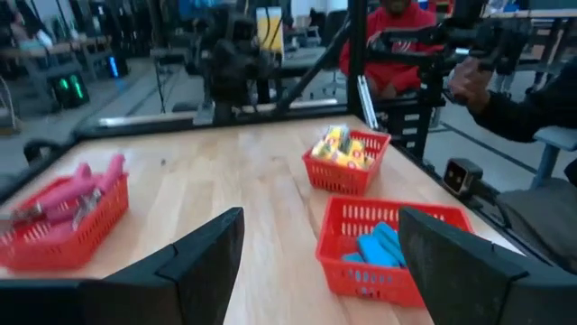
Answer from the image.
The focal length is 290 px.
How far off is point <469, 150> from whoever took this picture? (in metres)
Approximately 2.196 metres
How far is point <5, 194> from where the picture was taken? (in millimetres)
Approximately 490 millimetres
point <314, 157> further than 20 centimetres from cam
Yes
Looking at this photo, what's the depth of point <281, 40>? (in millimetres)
Approximately 1213 millimetres
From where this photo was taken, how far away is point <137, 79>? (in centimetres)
Approximately 482.3 centimetres
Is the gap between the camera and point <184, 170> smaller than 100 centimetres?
Yes
